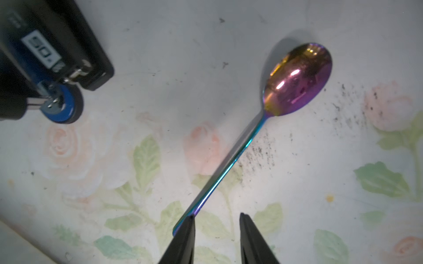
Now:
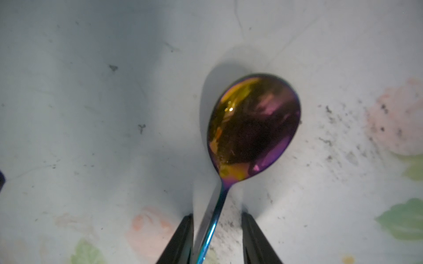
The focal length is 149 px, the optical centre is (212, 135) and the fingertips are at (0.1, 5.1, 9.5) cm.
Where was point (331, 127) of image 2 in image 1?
[342, 98]
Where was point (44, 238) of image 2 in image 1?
[122, 126]
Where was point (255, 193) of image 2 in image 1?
[283, 131]
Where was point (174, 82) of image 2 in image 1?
[256, 41]
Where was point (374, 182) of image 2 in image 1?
[358, 144]
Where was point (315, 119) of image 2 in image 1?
[333, 90]
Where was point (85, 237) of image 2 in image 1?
[153, 134]
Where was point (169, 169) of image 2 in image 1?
[232, 98]
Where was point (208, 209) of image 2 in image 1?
[246, 130]
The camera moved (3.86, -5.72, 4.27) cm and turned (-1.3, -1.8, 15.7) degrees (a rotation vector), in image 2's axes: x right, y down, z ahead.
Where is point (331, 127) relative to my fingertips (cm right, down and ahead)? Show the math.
Match in image 1: (342, 98)
Lens distortion: small
Corrected for the turn = (342, 98) rotated by (1.3, 1.8, -15.7) degrees = (336, 58)
Disparity in y = 58 - 127 = -69 px
Pixels from centre = 58 - 135 = -77 px
Depth = (focal length × move down - pixels from centre × move ahead) / disparity = (149 × (-5.72) - (-77) × 4.27) / (-69) = (-852.28 - (-328.79)) / (-69) = -523.49 / (-69) = 7.6 cm
Right of the camera = (x - centre x) × depth / focal length = (331 - 212) × 7.6 / 149 = 6.1 cm
Down from the camera = (y - centre y) × depth / focal length = (127 - 135) × 7.6 / 149 = -0.4 cm
From the fingertips = (right, down, depth) - fingertips = (6.1, -0.4, 7.6) - (0.1, 5.1, 9.5) = (6.0, -5.5, -1.9) cm
If I closed now, would that point be between the fingertips? no
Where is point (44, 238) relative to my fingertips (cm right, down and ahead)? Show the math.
Match in image 1: (122, 126)
Lens distortion: small, but non-square pixels can throw off triangulation
Depth ≈ 10.9 cm
Right of the camera ≈ -12.4 cm
Down from the camera ≈ 7.1 cm
From the fingertips = (right, down, depth) - fingertips = (-12.4, 7.1, 10.9) - (0.1, 5.1, 9.5) = (-12.5, 2.0, 1.4) cm
If I closed now, would that point be between the fingertips? no
